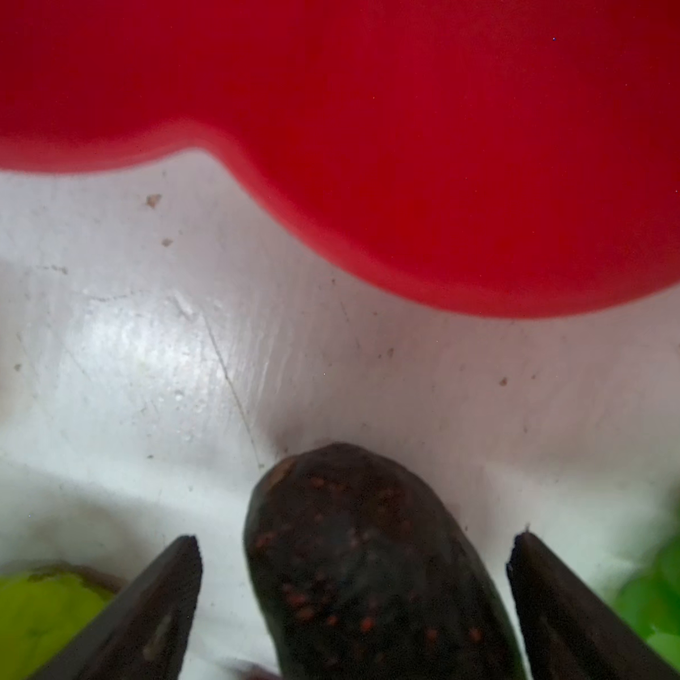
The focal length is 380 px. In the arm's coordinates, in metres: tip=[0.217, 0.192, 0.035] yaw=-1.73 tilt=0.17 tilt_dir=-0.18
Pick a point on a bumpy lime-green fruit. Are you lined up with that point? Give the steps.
Bumpy lime-green fruit: pixel (12, 619)
Where the gripper would land: (352, 557)
Gap right in the image ≈ -0.093 m
Gap up in the image ≈ -0.023 m
Image right, in the arm's axes = (cos(yaw), sin(yaw)) = (cos(-1.73), sin(-1.73)) = (-0.159, -0.987)
Image up, in the arm's axes = (-sin(yaw), cos(yaw)) = (0.987, -0.159)
Move = gap right * image right + gap up * image up = -0.093 * (-0.159, -0.987) + (-0.023) * (0.987, -0.159) = (-0.008, 0.095) m
New position = tip + move = (0.217, 0.192) + (-0.008, 0.095) = (0.209, 0.287) m
Distance to move = sqrt((-0.008)^2 + 0.095^2) = 0.095 m
Lined up (within 0.02 m)? 0.095 >= 0.02, so no
